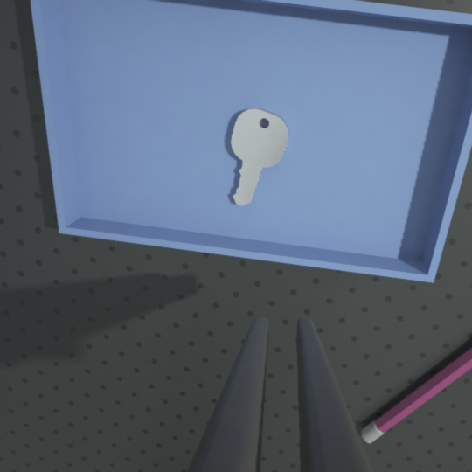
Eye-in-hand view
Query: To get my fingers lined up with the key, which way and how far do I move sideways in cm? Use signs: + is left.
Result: 1.0
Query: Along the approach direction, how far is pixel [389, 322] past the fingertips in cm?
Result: 5.2
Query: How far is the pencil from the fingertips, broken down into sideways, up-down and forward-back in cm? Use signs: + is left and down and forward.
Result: -8.1, 5.8, 4.2
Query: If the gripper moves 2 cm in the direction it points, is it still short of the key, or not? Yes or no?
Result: Yes
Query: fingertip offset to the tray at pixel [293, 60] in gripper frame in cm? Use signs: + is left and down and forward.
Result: -0.5, -8.5, 5.1
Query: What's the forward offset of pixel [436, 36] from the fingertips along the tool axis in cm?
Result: 4.6
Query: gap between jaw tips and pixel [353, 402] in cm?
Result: 10.8
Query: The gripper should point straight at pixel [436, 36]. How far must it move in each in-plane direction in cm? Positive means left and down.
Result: -5.7, -9.4
